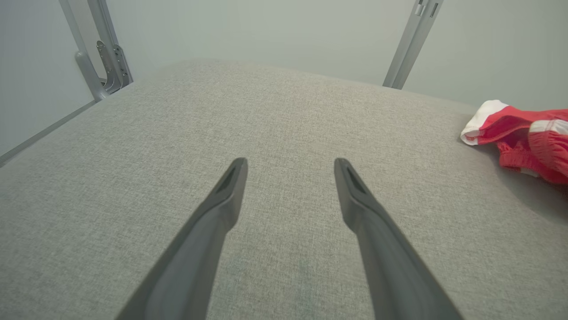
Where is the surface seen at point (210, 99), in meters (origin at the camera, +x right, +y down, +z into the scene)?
(-0.100, -0.074, 0.298)

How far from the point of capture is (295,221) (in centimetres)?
17.5

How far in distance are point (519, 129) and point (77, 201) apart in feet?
1.469

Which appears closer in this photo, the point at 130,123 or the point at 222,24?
the point at 130,123

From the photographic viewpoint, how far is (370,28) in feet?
2.037

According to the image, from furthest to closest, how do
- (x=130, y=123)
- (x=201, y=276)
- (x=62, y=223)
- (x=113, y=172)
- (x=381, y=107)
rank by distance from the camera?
1. (x=381, y=107)
2. (x=130, y=123)
3. (x=113, y=172)
4. (x=62, y=223)
5. (x=201, y=276)

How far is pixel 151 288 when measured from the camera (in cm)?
5.4

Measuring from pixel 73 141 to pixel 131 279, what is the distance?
0.177m

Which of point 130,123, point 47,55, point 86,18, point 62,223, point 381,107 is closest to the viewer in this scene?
point 62,223

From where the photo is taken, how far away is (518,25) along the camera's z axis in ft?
1.787

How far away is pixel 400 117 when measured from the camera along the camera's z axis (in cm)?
30.5

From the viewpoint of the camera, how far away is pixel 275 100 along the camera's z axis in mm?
306

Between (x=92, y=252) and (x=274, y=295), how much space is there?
13.2 centimetres

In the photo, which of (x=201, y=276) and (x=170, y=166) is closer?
(x=201, y=276)

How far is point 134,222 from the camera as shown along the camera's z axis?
164 mm

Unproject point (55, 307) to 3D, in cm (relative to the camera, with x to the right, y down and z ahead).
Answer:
(-14.4, 9.8, 12.5)

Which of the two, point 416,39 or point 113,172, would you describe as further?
point 416,39

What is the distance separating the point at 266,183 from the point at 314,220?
0.176 feet

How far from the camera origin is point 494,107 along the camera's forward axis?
0.275 meters

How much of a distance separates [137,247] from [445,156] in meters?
0.315

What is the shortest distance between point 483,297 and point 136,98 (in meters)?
0.418

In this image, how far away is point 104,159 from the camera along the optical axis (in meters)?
0.205

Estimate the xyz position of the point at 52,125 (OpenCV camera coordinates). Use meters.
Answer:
(-0.703, -0.084, 0.626)
